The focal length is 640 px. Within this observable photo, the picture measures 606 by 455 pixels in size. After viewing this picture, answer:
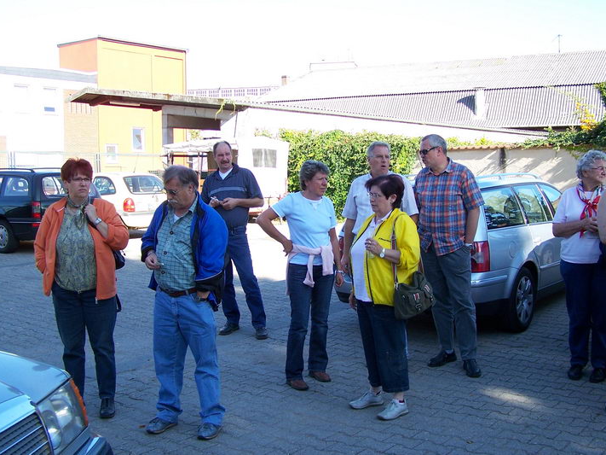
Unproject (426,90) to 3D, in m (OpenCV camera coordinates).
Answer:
(10.01, -11.11, 52.11)

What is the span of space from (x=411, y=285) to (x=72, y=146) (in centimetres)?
4373

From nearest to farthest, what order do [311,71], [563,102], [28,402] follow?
[28,402] → [563,102] → [311,71]

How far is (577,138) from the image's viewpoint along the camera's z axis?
56.8ft

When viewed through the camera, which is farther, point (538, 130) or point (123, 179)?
point (538, 130)

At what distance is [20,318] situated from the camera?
802 centimetres

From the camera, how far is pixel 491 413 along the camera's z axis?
4.78 m

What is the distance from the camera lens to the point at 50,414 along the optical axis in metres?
3.02

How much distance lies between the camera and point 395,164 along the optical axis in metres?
19.5

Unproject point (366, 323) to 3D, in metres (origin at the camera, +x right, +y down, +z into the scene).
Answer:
(0.47, 0.71, 4.81)

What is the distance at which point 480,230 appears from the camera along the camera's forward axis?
6.45 metres

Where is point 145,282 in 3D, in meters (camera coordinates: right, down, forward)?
(-2.53, 0.89, 10.36)

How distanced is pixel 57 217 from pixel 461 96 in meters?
48.9

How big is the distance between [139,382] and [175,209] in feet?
6.30

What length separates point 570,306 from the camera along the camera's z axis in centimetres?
565

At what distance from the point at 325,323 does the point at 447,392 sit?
1.15m

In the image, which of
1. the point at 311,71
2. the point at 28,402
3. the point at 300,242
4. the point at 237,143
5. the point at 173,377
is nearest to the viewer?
the point at 28,402

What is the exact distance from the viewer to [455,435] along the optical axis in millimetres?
4386

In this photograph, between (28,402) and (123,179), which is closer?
(28,402)

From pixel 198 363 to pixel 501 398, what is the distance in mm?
2420

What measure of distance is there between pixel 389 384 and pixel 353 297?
2.31 feet

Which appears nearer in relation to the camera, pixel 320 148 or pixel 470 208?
pixel 470 208

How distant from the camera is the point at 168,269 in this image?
442cm
